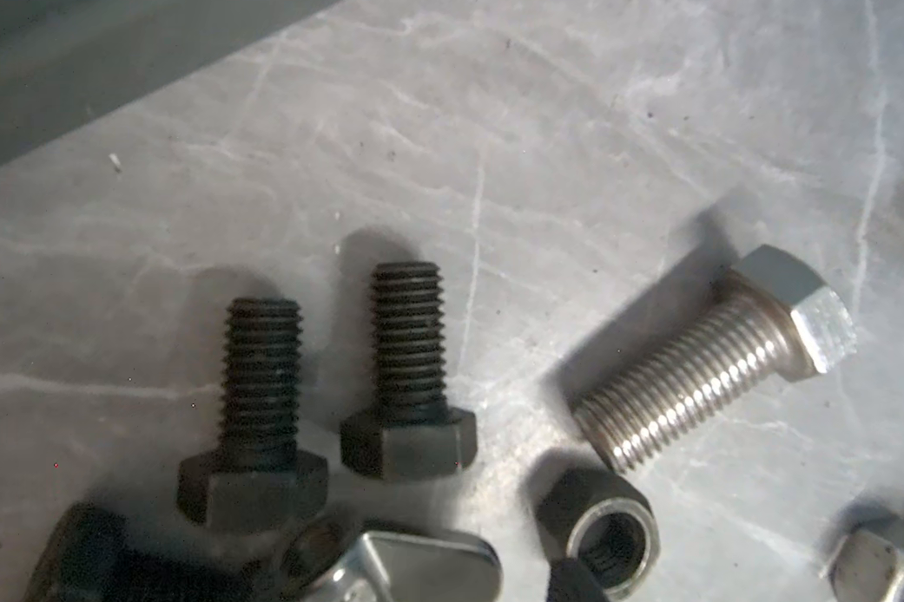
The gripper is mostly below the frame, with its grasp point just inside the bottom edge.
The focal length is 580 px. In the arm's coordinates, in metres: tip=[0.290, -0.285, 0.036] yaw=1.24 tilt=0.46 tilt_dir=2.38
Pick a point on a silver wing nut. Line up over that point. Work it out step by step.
Silver wing nut: pixel (367, 590)
Where the gripper would land: (399, 568)
Gap right in the picture ≈ -0.006 m
Gap up in the picture ≈ -0.002 m
Picture right, in the arm's axes = (cos(yaw), sin(yaw)) = (cos(1.24), sin(1.24)) = (0.325, 0.946)
Picture up, in the arm's axes = (-sin(yaw), cos(yaw)) = (-0.946, 0.325)
Move = gap right × picture right + gap up × picture up = -0.006 × (0.325, 0.946) + (-0.002) × (-0.946, 0.325) = (0.000, -0.006) m
Target = tip + move = (0.290, -0.285) + (0.000, -0.006) = (0.290, -0.291) m
Length of the move = √(0.000² + (-0.006)²) = 0.006 m
Lined up to begin with (within 0.02 m)? 0.006 < 0.02, so yes
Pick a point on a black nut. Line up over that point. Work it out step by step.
Black nut: pixel (597, 533)
Where the gripper would land: (399, 568)
Gap right in the picture ≈ 0.044 m
Gap up in the picture ≈ -0.004 m
Picture right, in the arm's axes = (cos(yaw), sin(yaw)) = (cos(1.24), sin(1.24)) = (0.325, 0.946)
Picture up, in the arm's axes = (-sin(yaw), cos(yaw)) = (-0.946, 0.325)
Move = gap right × picture right + gap up × picture up = 0.044 × (0.325, 0.946) + (-0.004) × (-0.946, 0.325) = (0.018, 0.040) m
Target = tip + move = (0.290, -0.285) + (0.018, 0.040) = (0.308, -0.245) m
Length of the move = √(0.018² + 0.040²) = 0.044 m
Lined up to begin with (within 0.02 m)? 0.044 ≥ 0.02, so no
